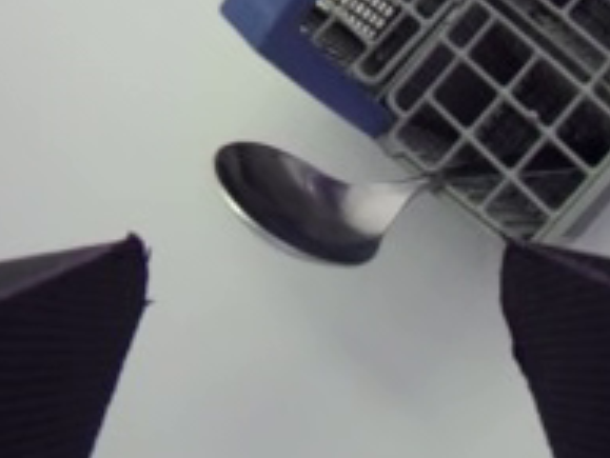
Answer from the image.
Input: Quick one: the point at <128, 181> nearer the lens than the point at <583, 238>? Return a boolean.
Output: false
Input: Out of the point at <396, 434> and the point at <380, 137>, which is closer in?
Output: point at <380, 137>
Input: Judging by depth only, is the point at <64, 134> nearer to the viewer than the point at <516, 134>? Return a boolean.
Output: false
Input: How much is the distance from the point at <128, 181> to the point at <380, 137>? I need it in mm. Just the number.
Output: 244
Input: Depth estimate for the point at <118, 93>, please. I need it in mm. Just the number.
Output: 442
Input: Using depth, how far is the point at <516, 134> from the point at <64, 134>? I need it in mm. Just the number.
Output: 339
